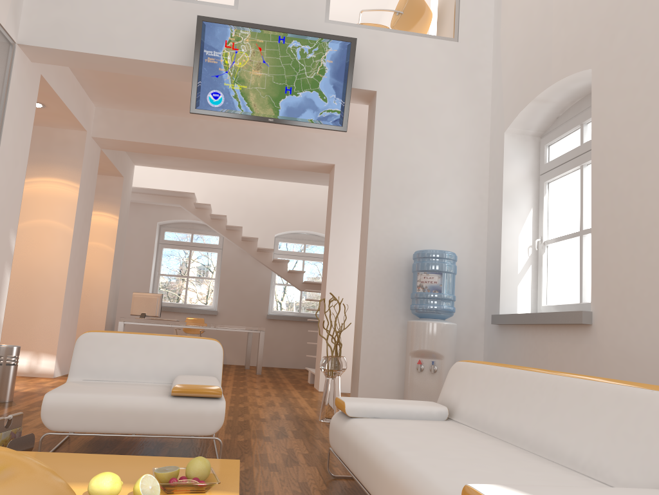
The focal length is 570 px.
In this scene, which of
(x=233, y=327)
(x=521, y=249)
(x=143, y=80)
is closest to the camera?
(x=521, y=249)

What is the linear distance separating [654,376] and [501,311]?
1.90m

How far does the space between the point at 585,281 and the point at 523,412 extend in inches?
92.4

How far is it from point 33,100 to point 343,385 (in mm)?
4743

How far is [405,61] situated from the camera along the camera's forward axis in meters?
5.38

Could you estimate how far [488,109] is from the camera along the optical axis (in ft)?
17.9

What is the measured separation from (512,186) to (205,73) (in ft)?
9.37

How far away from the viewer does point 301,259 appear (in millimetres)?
11780

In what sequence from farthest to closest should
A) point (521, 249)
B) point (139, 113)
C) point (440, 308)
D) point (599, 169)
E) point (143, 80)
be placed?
point (139, 113) → point (143, 80) → point (521, 249) → point (440, 308) → point (599, 169)

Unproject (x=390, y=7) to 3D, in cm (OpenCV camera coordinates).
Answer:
(59, -229, 546)

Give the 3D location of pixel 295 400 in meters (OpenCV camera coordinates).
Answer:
(-0.37, 1.65, 6.15)

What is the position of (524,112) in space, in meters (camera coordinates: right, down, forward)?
(1.65, -1.14, 4.82)

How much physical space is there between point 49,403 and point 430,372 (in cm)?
283

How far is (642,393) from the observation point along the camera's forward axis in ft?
5.67

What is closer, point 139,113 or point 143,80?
point 143,80

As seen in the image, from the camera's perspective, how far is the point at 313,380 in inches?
324

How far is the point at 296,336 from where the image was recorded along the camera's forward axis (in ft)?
36.8

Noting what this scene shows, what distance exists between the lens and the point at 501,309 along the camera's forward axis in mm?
4873

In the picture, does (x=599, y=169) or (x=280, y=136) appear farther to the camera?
(x=280, y=136)

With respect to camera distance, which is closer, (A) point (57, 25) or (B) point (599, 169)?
(B) point (599, 169)

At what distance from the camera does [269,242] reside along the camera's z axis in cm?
1140

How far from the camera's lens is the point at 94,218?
9.10m

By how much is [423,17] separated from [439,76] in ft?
2.00
